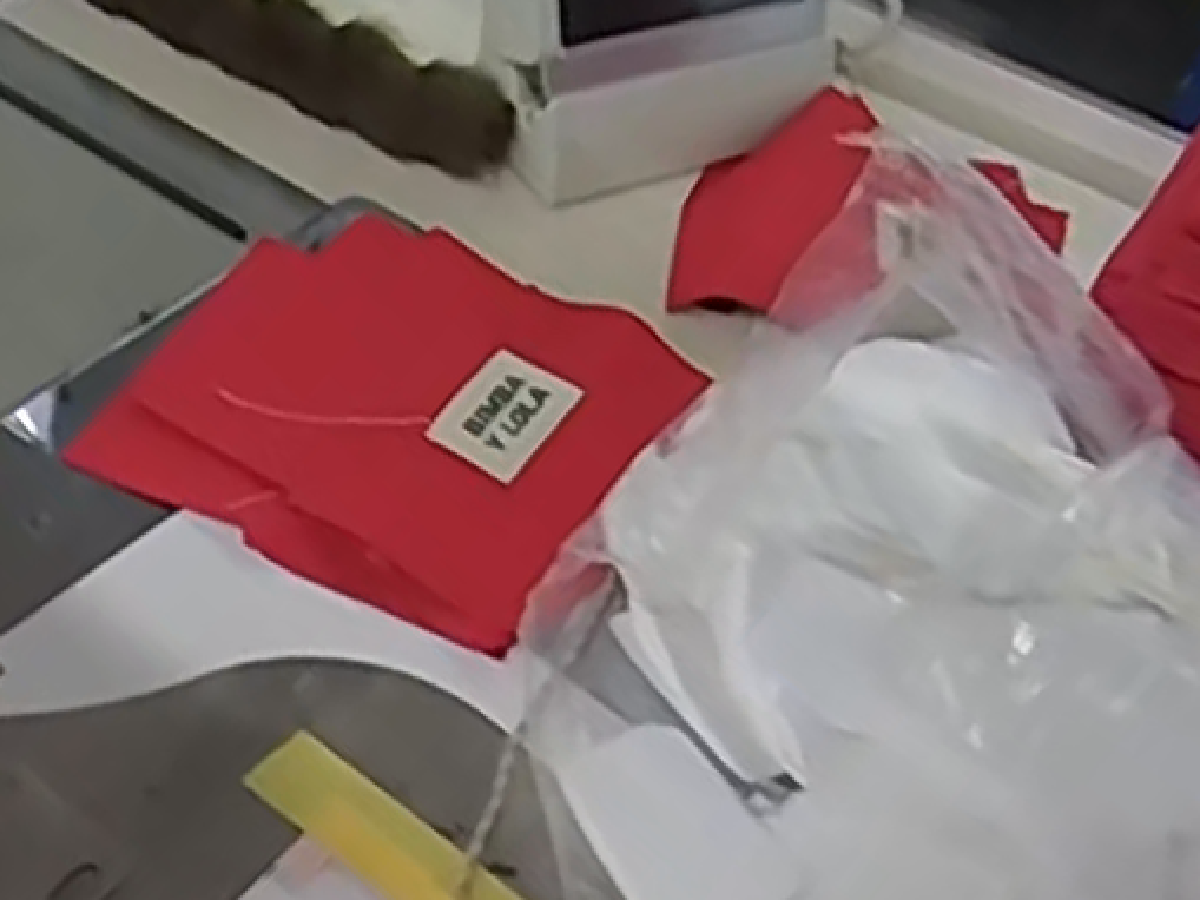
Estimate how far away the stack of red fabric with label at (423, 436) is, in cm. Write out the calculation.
Endpoints: (66, 456), (705, 376)
True span ≈ 22.8 cm
Apparent span = √((705 - 66)² + (456 - 376)²) = 644 px
Focal length ≈ 1590 px
Distance = focal length × true span / apparent span = 1590 × 22.8 / 644 = 56.3 cm
